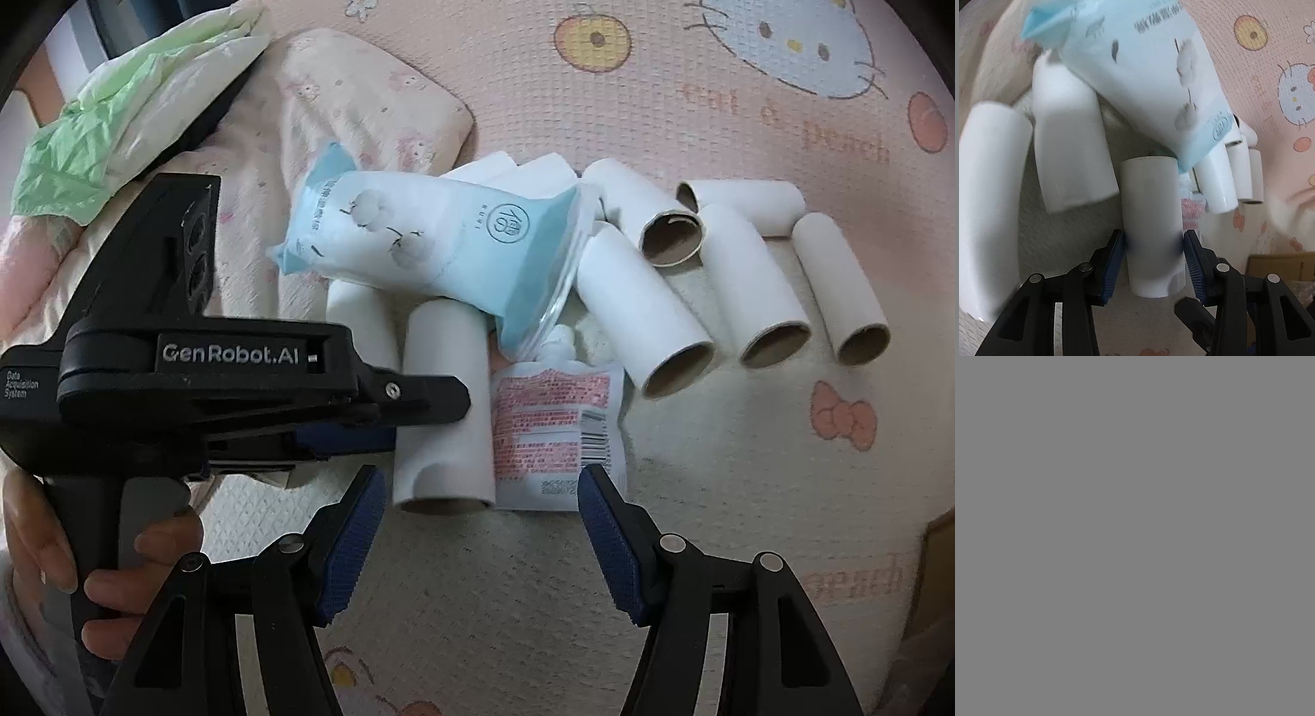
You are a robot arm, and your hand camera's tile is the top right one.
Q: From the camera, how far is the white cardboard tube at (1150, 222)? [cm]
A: The white cardboard tube at (1150, 222) appears at a camera distance of 10.9 centimeters.
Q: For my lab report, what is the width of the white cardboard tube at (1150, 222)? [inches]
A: A grasp on the white cardboard tube at (1150, 222) requires a jaw opening of about 1.6 inches.
